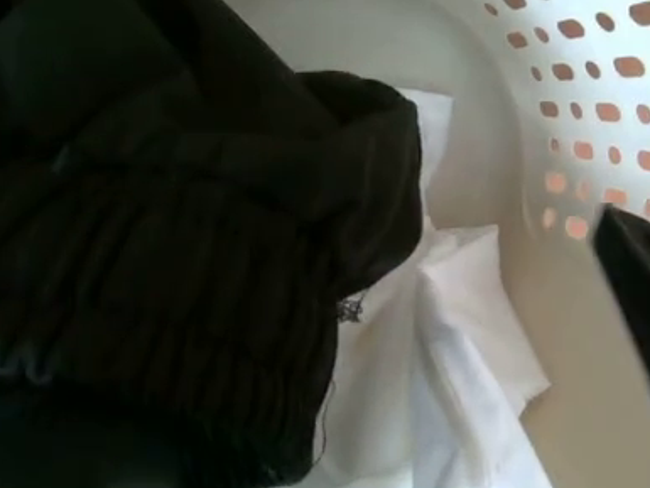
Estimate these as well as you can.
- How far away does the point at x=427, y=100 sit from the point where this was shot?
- about 47.1cm
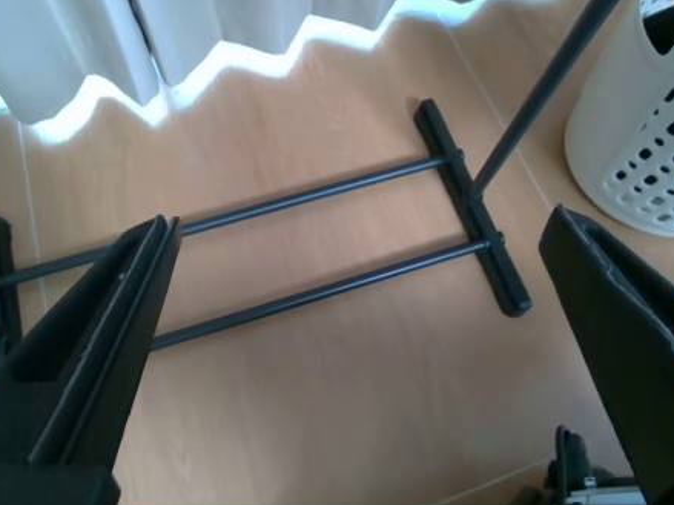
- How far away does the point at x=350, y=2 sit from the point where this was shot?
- about 91.4cm
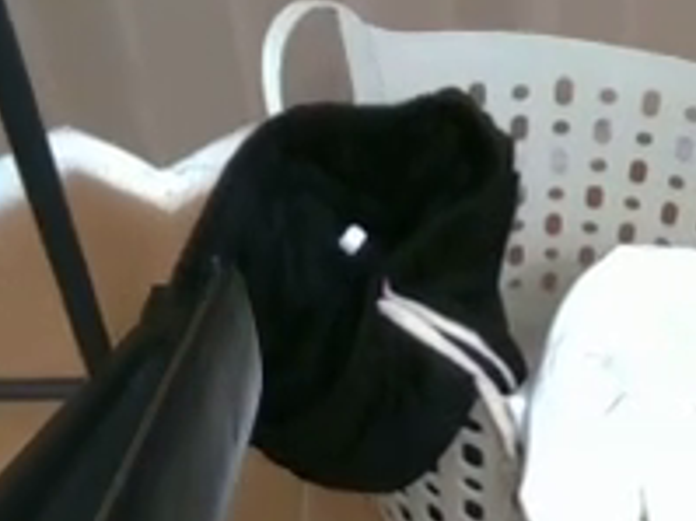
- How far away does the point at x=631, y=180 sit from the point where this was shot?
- about 95.9cm
